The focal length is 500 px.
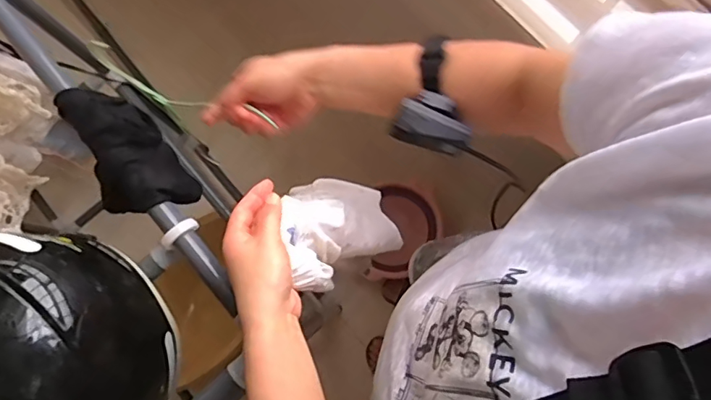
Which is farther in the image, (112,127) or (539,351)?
(112,127)

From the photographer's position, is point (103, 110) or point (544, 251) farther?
point (103, 110)

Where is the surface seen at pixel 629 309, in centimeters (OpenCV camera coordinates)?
(11.7, 4.7, 21.2)

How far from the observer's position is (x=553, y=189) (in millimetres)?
302

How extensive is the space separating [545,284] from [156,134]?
1.438 feet

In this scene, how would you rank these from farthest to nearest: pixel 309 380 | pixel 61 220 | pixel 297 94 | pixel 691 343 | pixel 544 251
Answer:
pixel 61 220 > pixel 297 94 > pixel 309 380 > pixel 544 251 > pixel 691 343

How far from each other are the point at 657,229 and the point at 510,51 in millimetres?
270

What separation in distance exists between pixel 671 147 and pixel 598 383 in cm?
11.0

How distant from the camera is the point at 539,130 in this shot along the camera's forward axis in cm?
44.4

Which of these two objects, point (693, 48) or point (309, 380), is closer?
point (693, 48)

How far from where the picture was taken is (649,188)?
0.775 feet

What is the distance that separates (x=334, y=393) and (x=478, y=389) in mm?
1208

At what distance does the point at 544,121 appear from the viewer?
0.440 m

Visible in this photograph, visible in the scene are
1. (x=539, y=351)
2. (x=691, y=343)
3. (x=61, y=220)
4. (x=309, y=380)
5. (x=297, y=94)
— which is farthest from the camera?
(x=61, y=220)

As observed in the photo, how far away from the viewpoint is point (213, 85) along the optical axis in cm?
243.8

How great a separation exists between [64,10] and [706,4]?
190.9cm

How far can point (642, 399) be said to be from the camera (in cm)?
19.7

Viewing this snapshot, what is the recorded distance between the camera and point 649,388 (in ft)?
0.639

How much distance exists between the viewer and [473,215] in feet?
4.789

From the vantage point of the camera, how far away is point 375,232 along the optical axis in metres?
0.615

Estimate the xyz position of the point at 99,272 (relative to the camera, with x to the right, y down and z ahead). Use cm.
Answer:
(-24.8, 7.0, 48.2)

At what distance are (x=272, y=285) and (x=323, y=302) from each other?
1036 millimetres

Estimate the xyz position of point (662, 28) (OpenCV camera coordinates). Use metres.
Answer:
(0.177, -0.099, 0.288)
